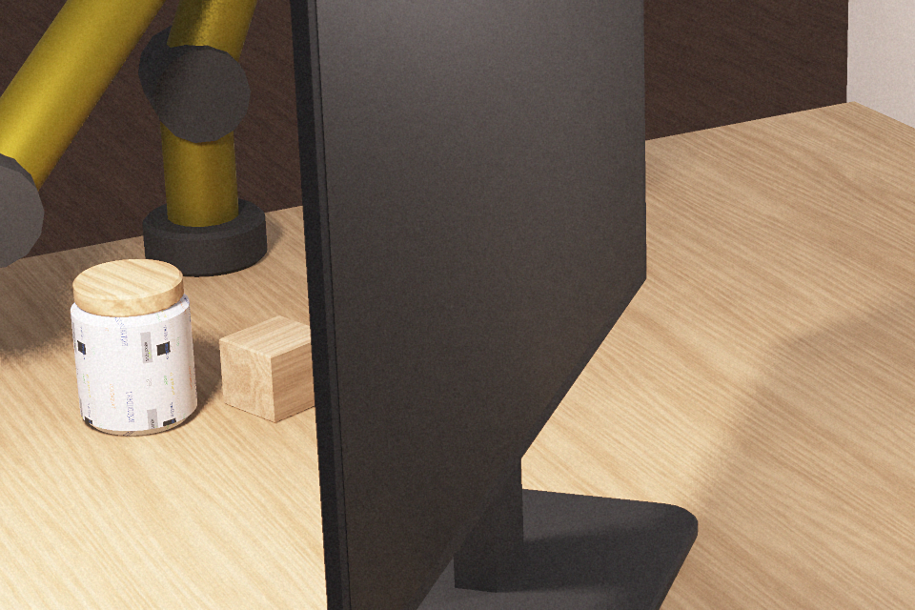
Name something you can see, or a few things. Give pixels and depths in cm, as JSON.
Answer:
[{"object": "block", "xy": [269, 369], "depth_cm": 176.7}]

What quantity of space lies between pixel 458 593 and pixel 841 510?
10.13 inches

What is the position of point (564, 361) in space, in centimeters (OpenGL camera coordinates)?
(6.3, -3.4, -158.7)

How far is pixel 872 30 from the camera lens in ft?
7.709

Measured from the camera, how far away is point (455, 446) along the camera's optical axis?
54.74 inches

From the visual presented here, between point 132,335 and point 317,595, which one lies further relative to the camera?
point 132,335

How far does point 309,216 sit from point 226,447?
0.594 m

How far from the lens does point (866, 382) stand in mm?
1808

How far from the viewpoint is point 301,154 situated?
1165 millimetres

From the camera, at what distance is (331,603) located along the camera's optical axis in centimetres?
124.5

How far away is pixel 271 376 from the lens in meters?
1.768

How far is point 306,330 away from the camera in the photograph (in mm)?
1803

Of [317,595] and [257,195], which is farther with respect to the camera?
[257,195]

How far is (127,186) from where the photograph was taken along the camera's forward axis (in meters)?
4.845

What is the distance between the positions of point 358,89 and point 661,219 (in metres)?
0.942

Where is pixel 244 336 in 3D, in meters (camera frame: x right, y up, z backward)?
(-0.143, -0.021, -1.796)

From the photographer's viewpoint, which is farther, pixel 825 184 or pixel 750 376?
pixel 825 184

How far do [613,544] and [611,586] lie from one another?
5.3cm
